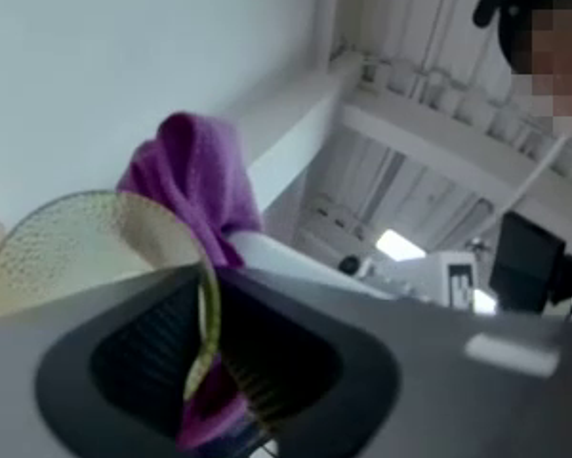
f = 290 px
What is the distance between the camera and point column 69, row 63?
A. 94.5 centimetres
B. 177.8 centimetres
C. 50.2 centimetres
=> C.
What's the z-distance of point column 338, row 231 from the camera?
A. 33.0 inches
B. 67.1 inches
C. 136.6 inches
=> C.
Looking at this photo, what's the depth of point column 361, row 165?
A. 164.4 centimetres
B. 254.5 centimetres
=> B.
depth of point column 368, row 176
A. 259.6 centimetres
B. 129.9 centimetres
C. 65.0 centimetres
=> A.
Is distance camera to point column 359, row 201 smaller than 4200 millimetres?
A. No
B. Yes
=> B.
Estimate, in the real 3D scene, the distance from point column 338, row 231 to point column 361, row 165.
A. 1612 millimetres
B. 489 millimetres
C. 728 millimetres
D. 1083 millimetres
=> D.
